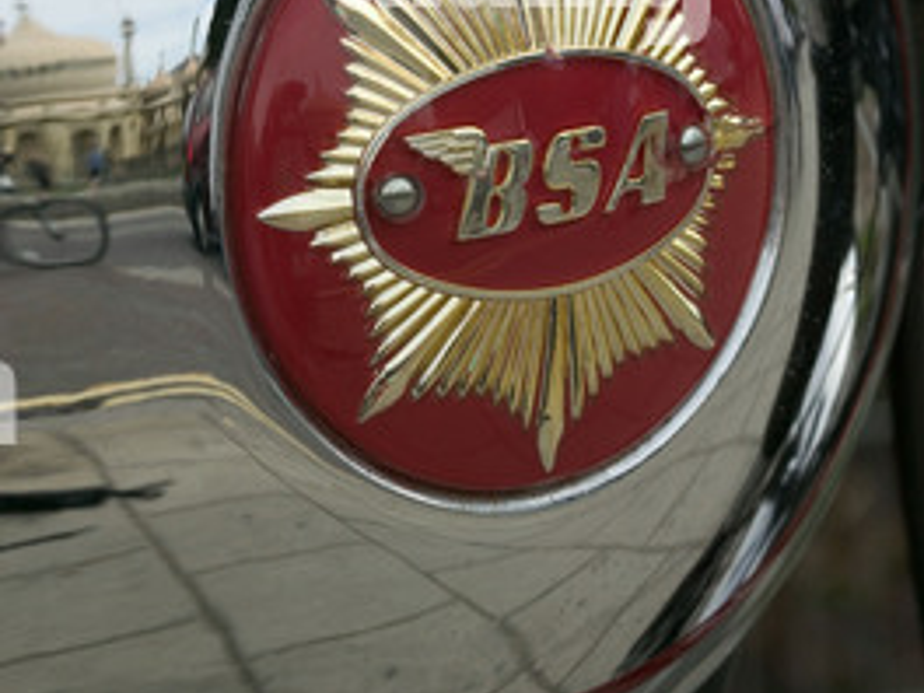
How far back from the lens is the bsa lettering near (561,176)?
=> Depth: 63.7 centimeters.
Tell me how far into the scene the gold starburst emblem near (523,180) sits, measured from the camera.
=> 63.3 centimeters from the camera.
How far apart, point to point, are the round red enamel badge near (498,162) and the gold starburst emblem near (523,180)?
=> About 0.6 centimeters, straight-line.
